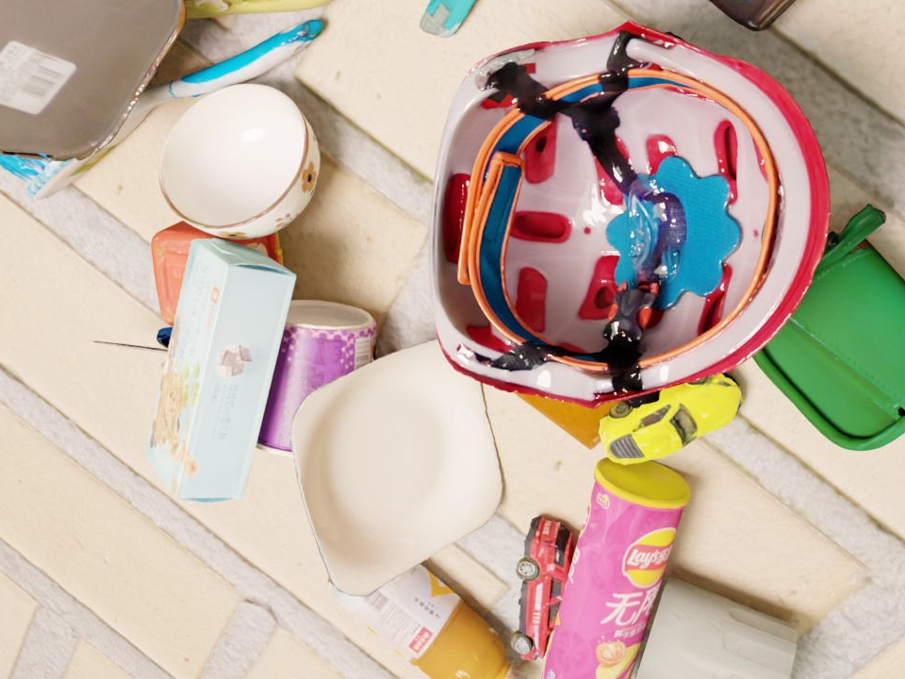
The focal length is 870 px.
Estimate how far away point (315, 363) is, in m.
0.62
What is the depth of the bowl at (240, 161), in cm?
62.9
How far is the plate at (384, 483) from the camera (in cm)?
64.7
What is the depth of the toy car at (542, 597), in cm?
70.1
